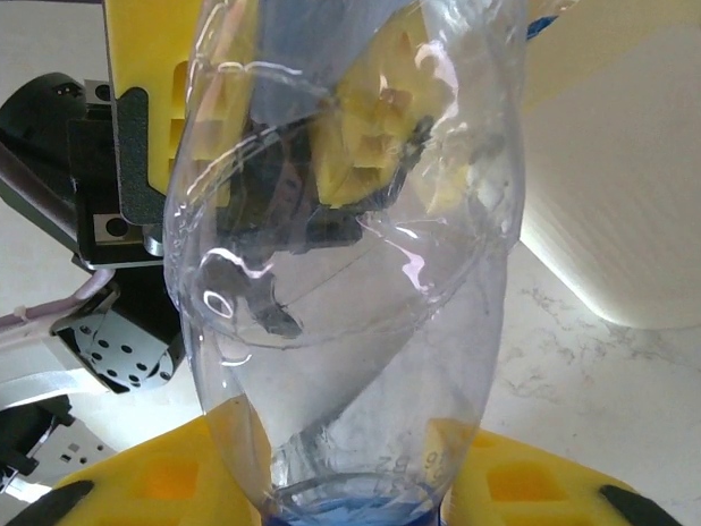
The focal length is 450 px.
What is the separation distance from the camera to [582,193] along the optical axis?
0.339m

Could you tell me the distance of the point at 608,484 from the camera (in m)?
0.063

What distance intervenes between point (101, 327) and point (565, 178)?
324 millimetres

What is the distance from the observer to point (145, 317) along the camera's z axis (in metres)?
0.229

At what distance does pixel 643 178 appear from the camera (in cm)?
32.1

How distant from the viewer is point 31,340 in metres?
0.264

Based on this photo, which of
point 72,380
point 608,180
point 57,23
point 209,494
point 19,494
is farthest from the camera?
point 57,23

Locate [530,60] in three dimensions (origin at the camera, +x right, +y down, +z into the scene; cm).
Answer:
(11.5, -12.9, 28.5)

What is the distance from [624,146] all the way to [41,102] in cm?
34.5

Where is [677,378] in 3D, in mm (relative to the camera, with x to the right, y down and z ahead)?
(279, 98, 377)

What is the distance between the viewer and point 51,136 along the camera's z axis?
0.630 ft

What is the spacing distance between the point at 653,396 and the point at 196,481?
0.432 m

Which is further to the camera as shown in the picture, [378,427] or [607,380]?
[607,380]

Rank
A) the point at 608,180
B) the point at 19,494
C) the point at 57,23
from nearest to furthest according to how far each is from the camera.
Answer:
the point at 608,180
the point at 19,494
the point at 57,23

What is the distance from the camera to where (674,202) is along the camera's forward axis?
1.080 feet

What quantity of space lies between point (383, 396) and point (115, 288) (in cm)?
21.2

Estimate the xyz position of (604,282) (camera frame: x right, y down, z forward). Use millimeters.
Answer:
(232, 18, 406)

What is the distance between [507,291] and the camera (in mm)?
635

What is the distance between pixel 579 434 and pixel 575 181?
0.769 feet

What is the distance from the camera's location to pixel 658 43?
273mm

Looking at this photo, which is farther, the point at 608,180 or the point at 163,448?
the point at 608,180

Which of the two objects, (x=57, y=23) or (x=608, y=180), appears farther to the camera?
(x=57, y=23)
